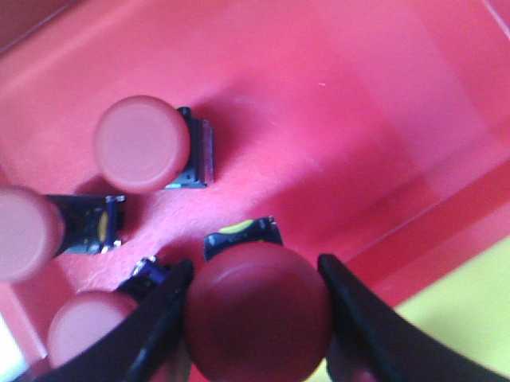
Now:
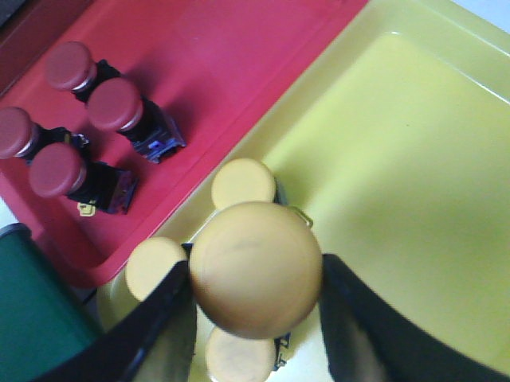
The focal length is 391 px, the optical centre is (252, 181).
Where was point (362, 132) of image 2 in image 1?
out of view
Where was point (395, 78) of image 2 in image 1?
out of view
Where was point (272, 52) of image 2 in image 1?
[442, 150]
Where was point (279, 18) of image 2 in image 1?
[466, 98]
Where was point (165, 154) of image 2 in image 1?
hidden
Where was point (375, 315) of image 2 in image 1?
on the gripper
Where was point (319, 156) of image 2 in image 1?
[467, 333]
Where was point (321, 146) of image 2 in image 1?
[474, 319]
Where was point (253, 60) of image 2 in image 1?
[409, 154]
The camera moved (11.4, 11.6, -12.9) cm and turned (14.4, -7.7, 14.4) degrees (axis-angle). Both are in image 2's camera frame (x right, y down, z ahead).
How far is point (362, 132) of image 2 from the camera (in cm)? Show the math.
Same point in image 1: out of view, so can't triangulate
Estimated depth: about 29.7 cm
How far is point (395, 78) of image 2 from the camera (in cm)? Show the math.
Same point in image 1: out of view, so can't triangulate
Estimated depth: about 30.2 cm
